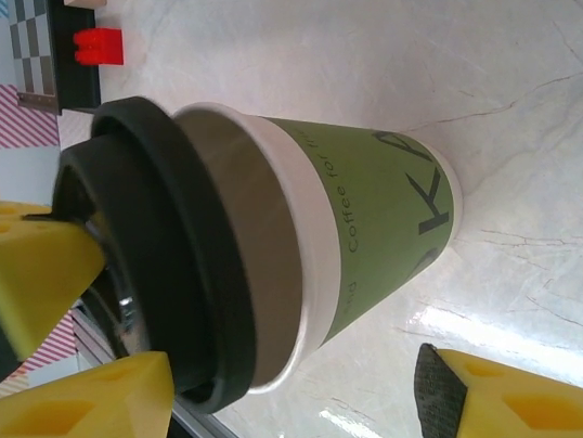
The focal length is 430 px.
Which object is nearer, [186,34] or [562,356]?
[562,356]

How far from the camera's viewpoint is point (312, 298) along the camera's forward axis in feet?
0.34

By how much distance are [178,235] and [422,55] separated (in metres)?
0.15

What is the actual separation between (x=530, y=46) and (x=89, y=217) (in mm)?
164

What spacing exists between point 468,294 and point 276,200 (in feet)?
0.41

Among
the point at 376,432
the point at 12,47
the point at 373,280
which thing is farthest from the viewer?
the point at 12,47

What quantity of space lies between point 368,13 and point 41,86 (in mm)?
415

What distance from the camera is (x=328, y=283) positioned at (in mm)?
110

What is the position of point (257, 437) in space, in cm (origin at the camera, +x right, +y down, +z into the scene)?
(-2.7, 17.4, 34.0)

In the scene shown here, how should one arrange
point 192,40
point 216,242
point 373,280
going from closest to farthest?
point 216,242
point 373,280
point 192,40

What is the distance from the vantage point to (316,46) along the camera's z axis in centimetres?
22.7

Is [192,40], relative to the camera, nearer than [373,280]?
No

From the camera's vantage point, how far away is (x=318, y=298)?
0.352ft

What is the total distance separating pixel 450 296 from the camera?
0.20 meters

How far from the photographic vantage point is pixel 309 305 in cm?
10.5

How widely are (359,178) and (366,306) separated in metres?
0.04

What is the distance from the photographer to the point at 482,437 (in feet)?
0.21

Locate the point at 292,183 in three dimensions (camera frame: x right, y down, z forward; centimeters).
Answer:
(0.0, -0.9, 10.5)

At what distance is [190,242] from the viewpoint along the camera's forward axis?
0.294 ft

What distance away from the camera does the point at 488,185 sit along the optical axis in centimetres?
17.5

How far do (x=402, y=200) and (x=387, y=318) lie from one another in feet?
0.34

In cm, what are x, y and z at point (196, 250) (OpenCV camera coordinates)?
(-1.9, 0.7, 8.8)

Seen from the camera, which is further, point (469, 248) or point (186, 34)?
point (186, 34)
